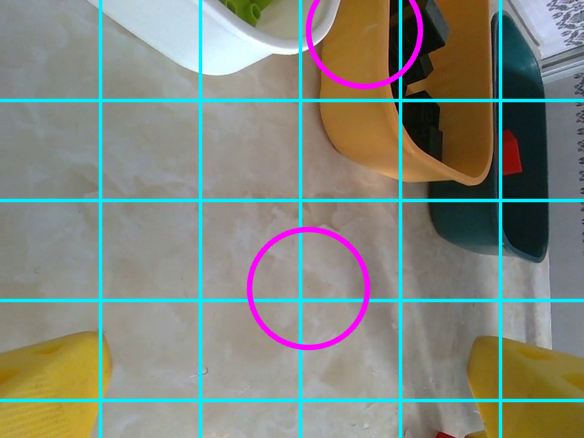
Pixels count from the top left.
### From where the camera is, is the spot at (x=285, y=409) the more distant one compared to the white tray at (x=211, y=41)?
Yes

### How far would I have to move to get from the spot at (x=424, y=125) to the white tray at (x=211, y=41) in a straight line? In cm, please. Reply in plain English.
About 21.6 cm apart.

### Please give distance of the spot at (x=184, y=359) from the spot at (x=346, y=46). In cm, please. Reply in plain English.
That's roughly 21.1 cm.

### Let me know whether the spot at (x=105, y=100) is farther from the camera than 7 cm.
Yes

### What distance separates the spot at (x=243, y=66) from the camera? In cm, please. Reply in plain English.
Roughly 18.6 cm from the viewpoint.

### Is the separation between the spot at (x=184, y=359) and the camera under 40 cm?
Yes

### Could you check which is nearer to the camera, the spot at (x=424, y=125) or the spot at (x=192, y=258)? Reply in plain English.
Looks like the spot at (x=192, y=258).

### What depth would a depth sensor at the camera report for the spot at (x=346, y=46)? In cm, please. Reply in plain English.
It's about 23.3 cm away.

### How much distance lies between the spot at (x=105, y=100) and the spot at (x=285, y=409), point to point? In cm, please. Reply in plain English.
Straight line: 19.9 cm.

